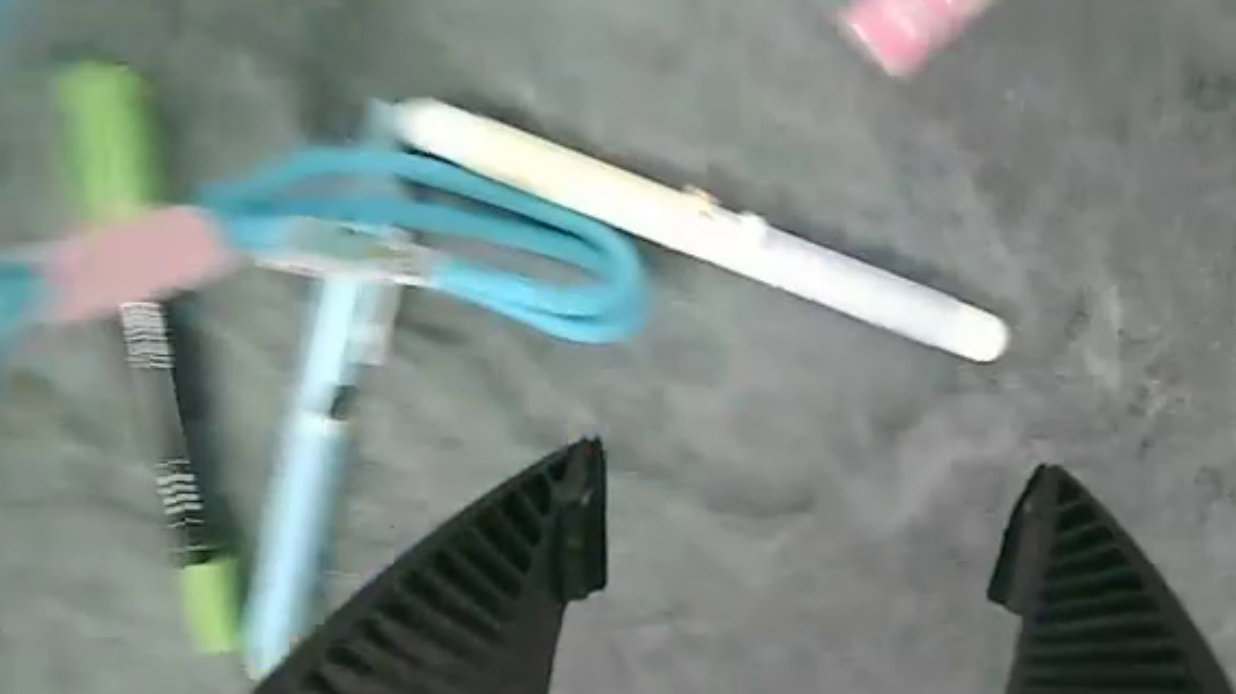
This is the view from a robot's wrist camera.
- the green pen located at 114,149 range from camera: 20.8 cm
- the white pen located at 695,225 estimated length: 15.4 cm
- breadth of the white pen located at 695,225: 1.5 cm
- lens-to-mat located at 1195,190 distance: 22.6 cm
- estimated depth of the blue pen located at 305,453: 23.1 cm
